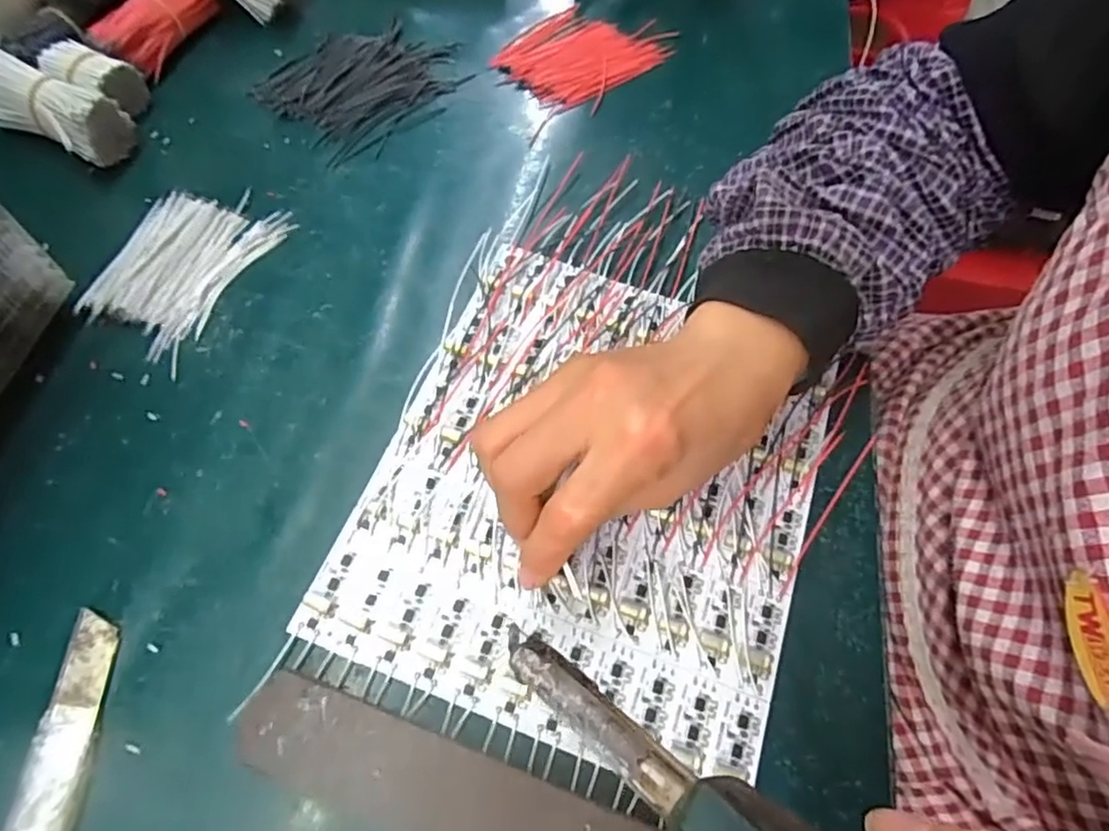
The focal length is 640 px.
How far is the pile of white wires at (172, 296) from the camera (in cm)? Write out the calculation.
Edge pixels: (274, 212), (153, 363)
Physical size ≈ 10.8 cm
Apparent size = √((274 − 153)² + (363 − 212)²) = 193 px
Distance from the camera = focal length × physical size ÷ apparent size = 640 × 10.8 ÷ 193 = 35.8 cm
